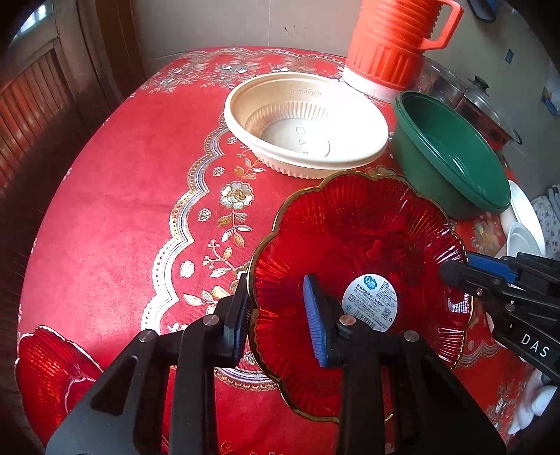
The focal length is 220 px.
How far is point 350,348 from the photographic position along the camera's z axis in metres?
0.064

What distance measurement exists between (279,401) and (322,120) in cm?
26.3

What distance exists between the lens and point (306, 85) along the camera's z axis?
0.200 meters

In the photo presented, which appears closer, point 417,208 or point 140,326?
point 140,326

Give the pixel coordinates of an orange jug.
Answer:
(389,46)

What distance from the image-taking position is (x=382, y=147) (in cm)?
14.3

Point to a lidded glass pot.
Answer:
(482,102)

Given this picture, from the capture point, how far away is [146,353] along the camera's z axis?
56 millimetres

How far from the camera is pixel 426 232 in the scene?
146 mm

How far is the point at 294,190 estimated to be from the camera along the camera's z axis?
0.584 feet

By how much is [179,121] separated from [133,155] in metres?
0.071

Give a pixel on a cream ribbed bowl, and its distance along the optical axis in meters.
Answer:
(304,122), 0.219 meters

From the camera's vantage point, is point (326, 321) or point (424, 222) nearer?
point (326, 321)

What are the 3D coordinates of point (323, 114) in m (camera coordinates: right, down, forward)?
(0.052, -0.130, 0.216)

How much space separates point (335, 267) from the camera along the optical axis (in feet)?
0.481

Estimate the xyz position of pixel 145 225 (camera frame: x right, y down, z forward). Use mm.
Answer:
(-110, -3, 156)

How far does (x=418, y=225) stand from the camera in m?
0.149

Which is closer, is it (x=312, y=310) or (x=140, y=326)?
(x=312, y=310)

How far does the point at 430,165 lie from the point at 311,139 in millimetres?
121

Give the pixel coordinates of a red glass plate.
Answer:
[368, 252]

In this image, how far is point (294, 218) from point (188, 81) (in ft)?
1.061

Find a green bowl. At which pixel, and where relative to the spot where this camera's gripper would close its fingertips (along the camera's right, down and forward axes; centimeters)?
[451,157], offset (25.3, -13.8, 9.3)
